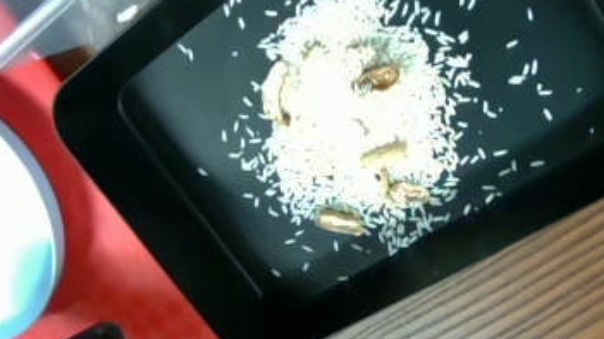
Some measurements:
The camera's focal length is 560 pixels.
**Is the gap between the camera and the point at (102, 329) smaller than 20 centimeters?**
Yes.

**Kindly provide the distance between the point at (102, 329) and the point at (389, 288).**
22.4 centimeters.

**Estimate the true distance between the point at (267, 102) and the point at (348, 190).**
6.5 centimeters.

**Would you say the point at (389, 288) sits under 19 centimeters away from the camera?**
No.

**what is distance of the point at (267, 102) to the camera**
30.8 centimeters.

